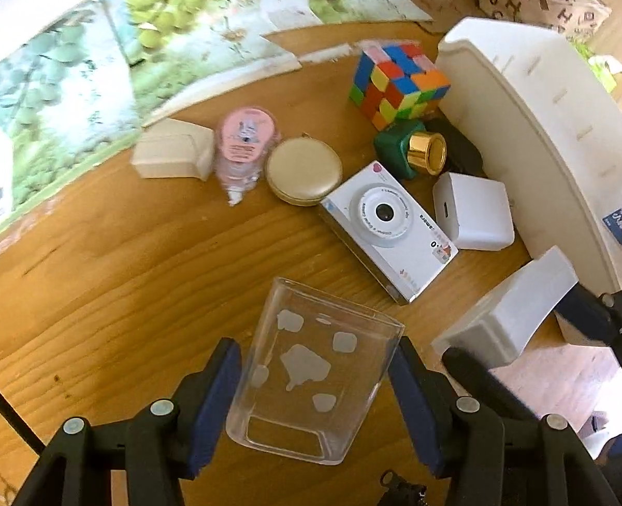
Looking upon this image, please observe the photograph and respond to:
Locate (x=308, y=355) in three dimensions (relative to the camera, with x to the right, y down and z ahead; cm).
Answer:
(-0.1, 4.1, 12.2)

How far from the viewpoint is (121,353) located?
0.186 m

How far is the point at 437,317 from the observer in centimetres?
21.7

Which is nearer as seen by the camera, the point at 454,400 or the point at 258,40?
the point at 454,400

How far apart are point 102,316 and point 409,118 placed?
0.282 meters

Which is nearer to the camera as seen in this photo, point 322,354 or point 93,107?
point 322,354

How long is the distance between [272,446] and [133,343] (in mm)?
131

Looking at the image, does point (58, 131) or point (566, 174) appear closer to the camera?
point (566, 174)

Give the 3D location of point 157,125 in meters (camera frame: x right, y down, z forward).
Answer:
(-0.118, -0.099, 0.211)

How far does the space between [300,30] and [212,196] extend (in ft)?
0.708

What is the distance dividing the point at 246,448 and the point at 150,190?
0.199 meters

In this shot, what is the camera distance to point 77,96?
23.3 centimetres

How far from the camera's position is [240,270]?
21.1 cm

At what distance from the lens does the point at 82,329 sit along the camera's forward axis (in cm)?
18.5

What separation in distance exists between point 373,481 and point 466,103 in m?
0.311

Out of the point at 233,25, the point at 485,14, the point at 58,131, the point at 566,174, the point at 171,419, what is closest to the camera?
the point at 171,419

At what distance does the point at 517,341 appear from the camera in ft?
0.296

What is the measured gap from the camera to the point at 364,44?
0.287 meters

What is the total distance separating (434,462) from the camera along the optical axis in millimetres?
63

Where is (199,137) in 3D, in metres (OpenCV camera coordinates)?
(-0.079, -0.083, 0.208)

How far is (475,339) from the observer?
0.329ft

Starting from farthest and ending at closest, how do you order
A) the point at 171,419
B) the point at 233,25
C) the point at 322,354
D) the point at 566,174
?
1. the point at 233,25
2. the point at 566,174
3. the point at 322,354
4. the point at 171,419

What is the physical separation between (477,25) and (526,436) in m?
0.312
